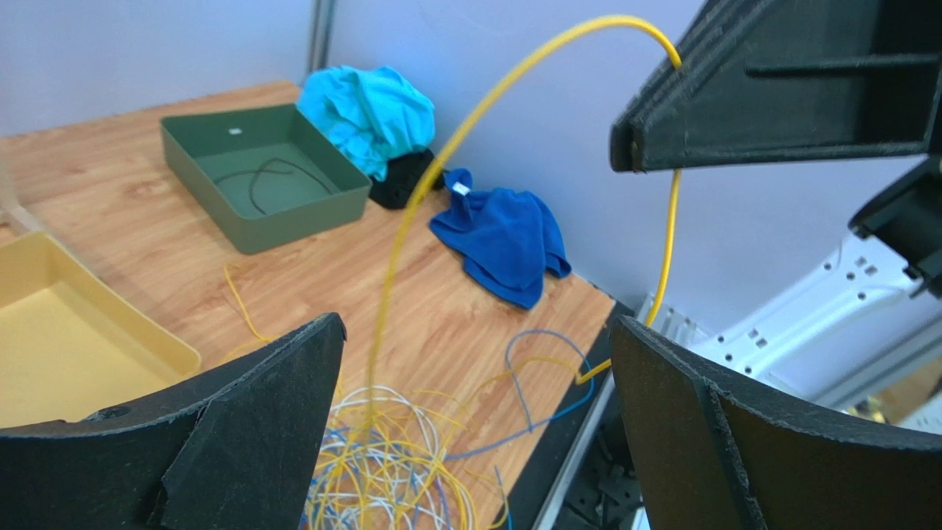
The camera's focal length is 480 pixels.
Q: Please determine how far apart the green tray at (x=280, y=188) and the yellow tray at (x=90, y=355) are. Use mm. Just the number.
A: 310
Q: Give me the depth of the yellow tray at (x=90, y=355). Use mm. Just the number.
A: 421
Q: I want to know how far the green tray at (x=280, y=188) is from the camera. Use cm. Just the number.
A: 65.6
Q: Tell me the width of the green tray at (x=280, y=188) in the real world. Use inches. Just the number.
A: 8.3
